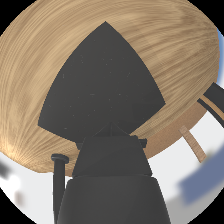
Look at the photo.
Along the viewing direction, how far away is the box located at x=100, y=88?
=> 0.137 m
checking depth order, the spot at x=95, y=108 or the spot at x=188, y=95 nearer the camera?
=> the spot at x=95, y=108
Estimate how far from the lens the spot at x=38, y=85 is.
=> 0.116 m
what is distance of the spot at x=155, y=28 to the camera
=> 0.091 m
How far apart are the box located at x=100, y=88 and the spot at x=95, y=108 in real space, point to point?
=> 0.042 m
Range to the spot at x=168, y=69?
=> 0.157 m
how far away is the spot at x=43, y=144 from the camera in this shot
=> 0.223 m
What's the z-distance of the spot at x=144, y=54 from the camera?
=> 0.129 m
